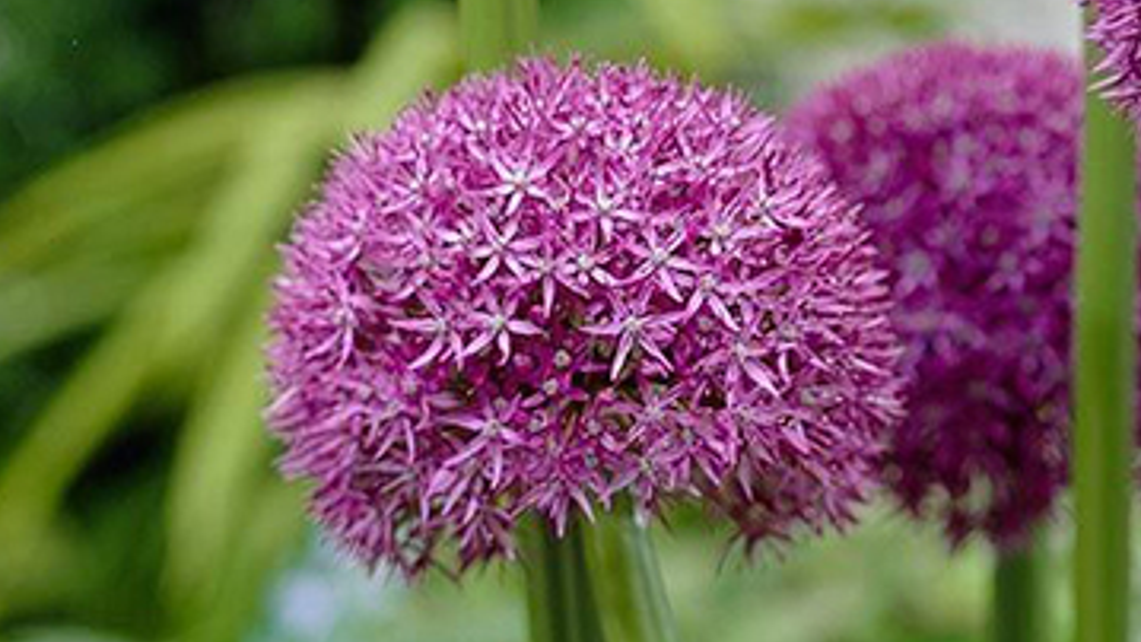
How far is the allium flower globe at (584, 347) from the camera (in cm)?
220.6
